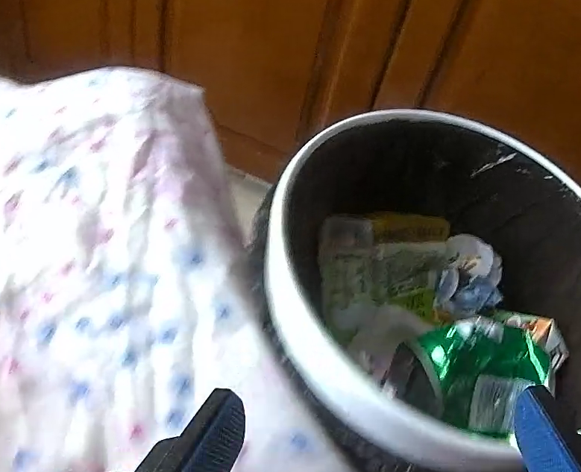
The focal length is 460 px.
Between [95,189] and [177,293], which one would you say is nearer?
[177,293]

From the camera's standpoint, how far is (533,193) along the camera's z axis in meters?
0.26

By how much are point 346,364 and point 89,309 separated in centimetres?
10.9

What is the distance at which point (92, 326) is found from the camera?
0.573ft

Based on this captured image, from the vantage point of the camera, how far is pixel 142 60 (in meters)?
0.79

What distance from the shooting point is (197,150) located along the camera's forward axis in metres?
0.28

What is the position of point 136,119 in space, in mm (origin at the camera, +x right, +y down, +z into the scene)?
(-94, -70, 260)

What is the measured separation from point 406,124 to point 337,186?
0.06 m

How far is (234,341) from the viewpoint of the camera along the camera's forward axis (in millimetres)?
179

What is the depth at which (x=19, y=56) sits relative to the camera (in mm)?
937

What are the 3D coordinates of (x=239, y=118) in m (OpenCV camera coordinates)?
(-0.094, -0.204, 0.788)

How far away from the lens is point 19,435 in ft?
0.47

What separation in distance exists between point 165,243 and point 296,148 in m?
0.59

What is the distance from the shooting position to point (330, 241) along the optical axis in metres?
0.29

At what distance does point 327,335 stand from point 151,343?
2.78 inches

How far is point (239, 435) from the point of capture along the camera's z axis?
111 millimetres

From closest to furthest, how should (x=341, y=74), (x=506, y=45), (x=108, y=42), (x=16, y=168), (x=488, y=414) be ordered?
(x=488, y=414) < (x=16, y=168) < (x=506, y=45) < (x=341, y=74) < (x=108, y=42)

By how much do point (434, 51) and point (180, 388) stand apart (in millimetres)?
541

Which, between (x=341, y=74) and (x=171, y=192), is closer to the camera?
(x=171, y=192)

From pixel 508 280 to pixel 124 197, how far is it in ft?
0.83

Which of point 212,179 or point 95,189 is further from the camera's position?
point 212,179

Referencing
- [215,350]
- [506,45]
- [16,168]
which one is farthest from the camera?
[506,45]

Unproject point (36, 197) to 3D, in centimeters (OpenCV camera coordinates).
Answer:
(-13.2, -2.2, 21.2)
